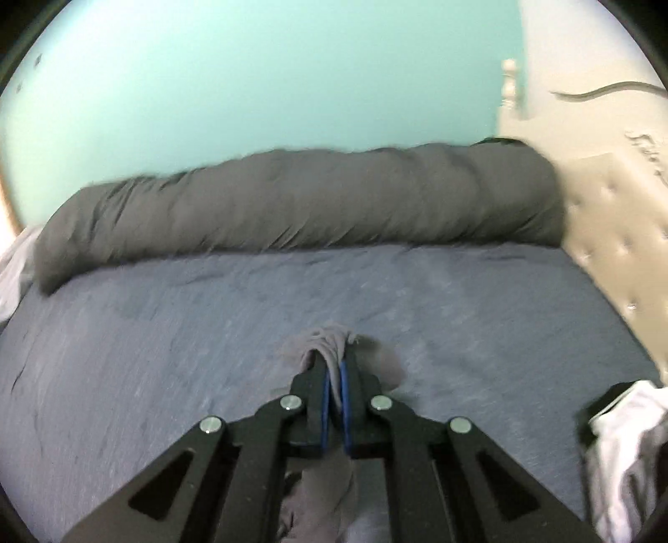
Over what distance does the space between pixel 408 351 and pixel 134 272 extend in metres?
0.619

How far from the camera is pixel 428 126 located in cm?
59.0

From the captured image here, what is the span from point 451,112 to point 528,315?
0.591 meters

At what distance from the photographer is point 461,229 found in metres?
0.466

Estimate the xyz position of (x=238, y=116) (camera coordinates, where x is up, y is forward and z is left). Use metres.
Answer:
(0.448, 0.537, 0.256)

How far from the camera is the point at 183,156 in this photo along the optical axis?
1.888 ft

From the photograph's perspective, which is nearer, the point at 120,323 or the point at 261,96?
the point at 120,323

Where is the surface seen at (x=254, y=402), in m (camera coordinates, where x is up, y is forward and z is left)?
(-0.136, 0.271, 0.095)

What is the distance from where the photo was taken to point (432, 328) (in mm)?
340

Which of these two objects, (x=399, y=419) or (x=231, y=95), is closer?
(x=399, y=419)

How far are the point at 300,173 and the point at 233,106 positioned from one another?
0.299 metres

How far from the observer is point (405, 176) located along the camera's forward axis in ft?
1.571

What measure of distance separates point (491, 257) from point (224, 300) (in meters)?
0.510

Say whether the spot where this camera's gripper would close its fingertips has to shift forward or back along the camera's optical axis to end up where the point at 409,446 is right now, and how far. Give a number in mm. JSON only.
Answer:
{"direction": "back", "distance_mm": 75}

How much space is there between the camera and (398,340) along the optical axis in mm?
331

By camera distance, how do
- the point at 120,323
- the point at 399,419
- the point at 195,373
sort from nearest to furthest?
the point at 399,419, the point at 195,373, the point at 120,323

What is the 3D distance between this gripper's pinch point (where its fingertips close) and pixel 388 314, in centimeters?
25.0

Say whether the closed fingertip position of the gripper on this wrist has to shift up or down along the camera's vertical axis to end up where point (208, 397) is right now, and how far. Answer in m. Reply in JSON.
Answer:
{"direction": "down", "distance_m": 0.102}

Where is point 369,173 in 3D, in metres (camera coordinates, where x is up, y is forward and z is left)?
(0.233, 0.494, -0.071)

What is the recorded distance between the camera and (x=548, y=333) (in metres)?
0.290

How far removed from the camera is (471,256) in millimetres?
454

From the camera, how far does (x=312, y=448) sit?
61 mm

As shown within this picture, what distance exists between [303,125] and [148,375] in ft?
2.154

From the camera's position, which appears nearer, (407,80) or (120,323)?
(120,323)

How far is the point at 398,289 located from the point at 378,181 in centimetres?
23.2

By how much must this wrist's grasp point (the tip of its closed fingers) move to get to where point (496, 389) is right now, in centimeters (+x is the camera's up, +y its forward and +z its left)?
(-8.9, 12.2, -19.6)

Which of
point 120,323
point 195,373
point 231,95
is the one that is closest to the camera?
point 195,373
